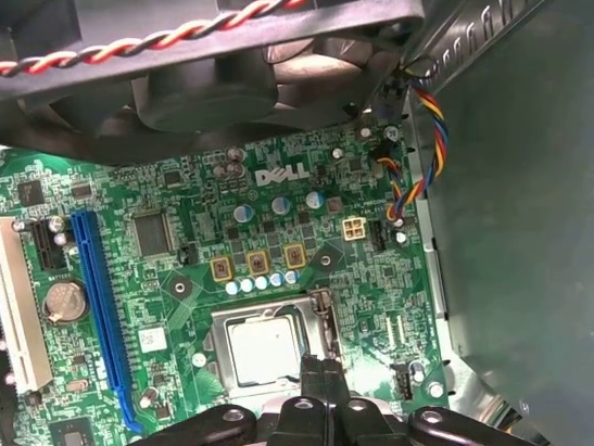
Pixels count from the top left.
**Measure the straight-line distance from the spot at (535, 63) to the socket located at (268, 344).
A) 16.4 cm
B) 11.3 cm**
A)

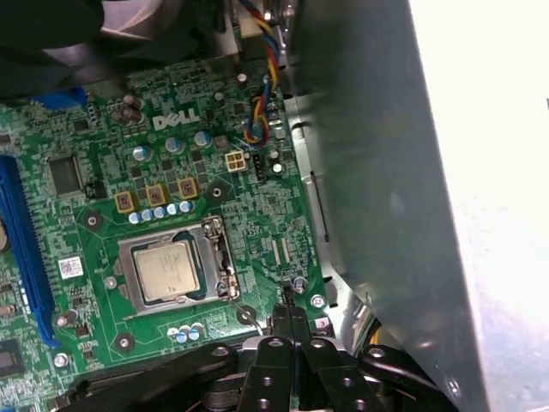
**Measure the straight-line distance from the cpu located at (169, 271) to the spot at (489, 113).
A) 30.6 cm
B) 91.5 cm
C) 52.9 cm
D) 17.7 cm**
D)

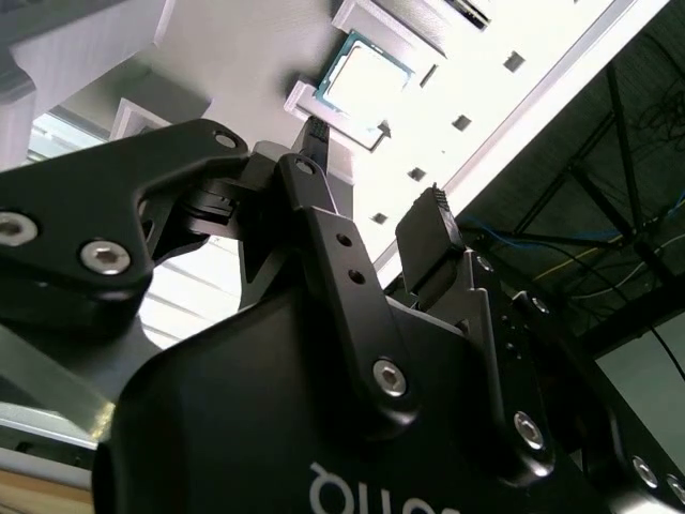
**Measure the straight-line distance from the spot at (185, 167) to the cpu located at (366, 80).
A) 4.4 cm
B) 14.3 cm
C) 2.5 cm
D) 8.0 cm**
B)

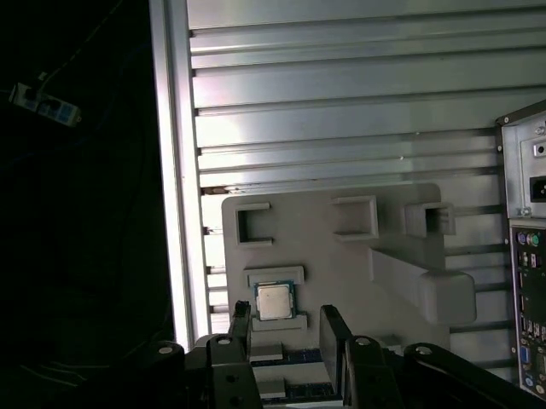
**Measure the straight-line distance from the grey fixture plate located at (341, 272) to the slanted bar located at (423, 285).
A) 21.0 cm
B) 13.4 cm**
B)

